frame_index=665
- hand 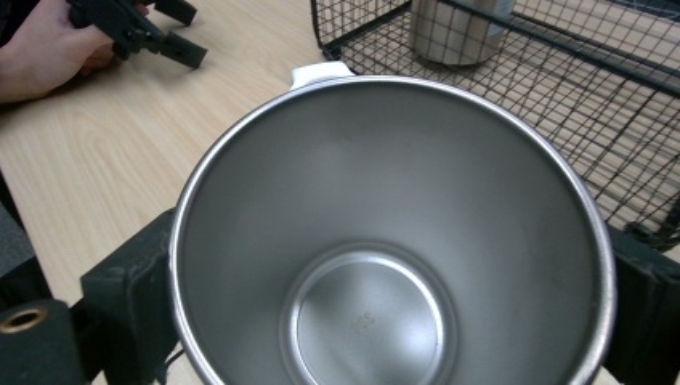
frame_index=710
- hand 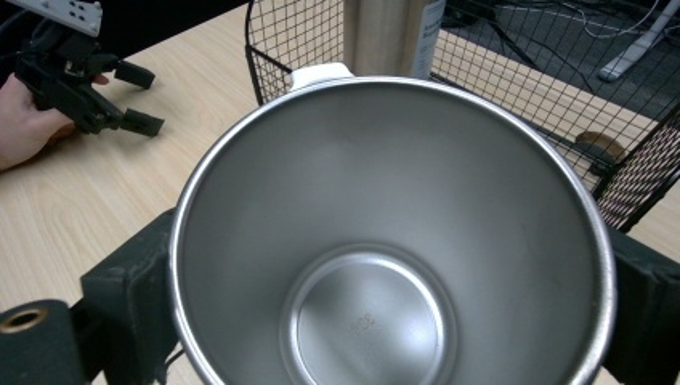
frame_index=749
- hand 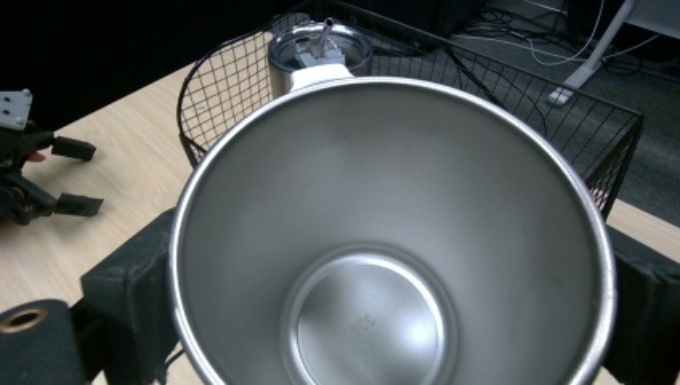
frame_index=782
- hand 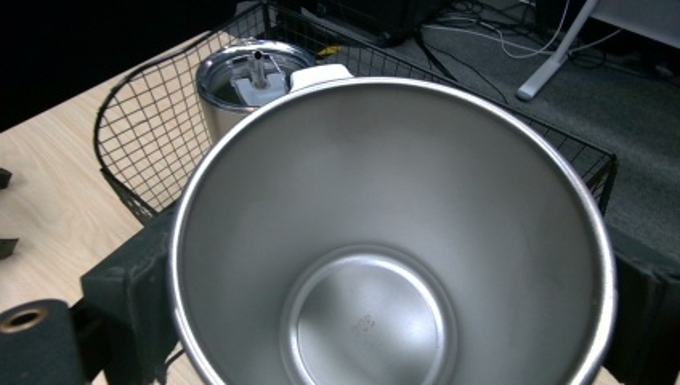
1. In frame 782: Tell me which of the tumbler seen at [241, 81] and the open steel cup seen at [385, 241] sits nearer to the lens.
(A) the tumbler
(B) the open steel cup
B
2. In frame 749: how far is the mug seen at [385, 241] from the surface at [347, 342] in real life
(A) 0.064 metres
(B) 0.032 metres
B
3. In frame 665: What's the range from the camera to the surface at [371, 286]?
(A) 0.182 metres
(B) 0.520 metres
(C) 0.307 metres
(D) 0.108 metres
D
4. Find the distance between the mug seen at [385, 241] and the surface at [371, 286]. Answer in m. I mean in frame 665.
0.015 metres
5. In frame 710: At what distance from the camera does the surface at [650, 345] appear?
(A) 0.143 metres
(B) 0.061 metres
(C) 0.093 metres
B
